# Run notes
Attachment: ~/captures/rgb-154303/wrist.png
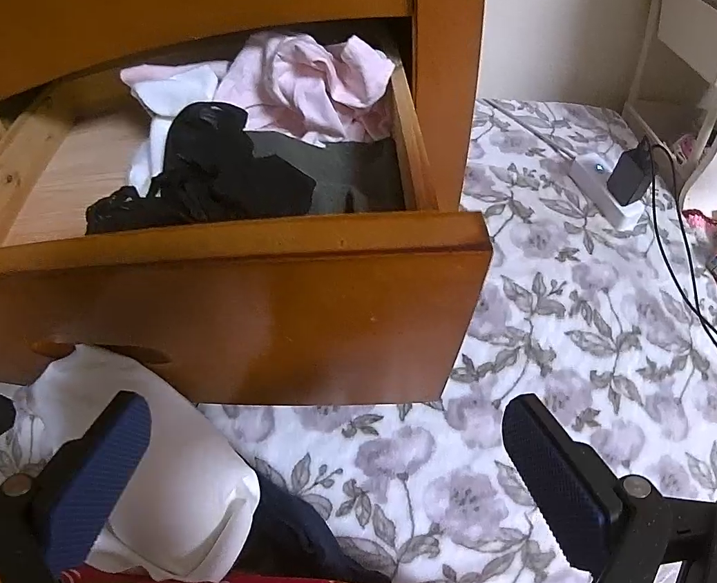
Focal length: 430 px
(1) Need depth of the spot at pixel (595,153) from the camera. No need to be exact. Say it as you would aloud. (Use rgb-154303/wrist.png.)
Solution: twenty inches
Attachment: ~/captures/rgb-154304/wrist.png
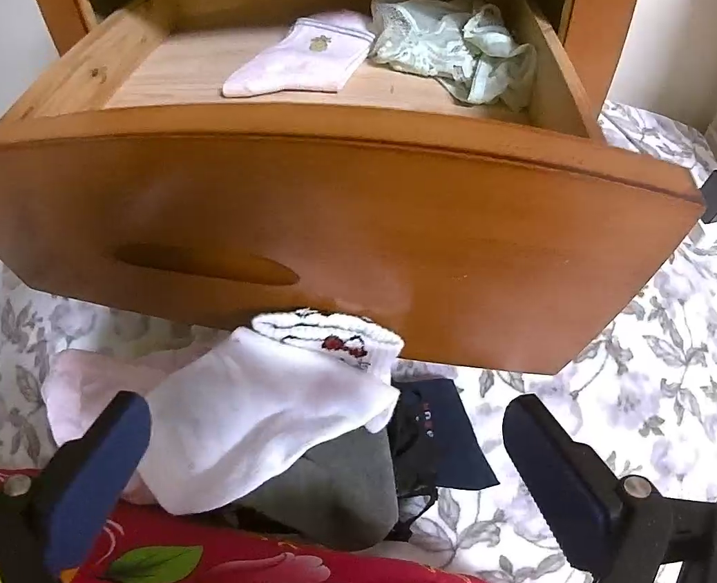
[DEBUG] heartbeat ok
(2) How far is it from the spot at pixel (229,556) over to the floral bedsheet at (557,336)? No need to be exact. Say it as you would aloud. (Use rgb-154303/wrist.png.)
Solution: fourteen inches
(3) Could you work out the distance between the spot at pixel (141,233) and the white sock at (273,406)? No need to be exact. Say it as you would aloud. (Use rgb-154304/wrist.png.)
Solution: four inches
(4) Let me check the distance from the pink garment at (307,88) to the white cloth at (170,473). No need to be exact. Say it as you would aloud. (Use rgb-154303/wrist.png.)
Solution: ten inches
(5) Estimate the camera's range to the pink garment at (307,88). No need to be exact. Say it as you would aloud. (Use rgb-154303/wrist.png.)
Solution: ten inches
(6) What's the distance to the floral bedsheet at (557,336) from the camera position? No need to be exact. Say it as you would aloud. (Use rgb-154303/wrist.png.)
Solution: sixteen inches
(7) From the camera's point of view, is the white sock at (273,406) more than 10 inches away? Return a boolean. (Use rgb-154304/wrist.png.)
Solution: false
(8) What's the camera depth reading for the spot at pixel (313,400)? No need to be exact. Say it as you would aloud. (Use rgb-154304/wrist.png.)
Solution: eight inches
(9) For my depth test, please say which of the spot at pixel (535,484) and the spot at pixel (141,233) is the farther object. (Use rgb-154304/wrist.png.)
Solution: the spot at pixel (141,233)
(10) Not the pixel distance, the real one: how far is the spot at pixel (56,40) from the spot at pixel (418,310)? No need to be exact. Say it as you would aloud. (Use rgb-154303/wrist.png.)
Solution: thirteen inches
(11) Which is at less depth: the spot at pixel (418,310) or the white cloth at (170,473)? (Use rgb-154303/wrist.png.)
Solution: the spot at pixel (418,310)
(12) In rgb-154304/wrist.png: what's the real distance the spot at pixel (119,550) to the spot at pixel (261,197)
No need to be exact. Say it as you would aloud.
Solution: six inches
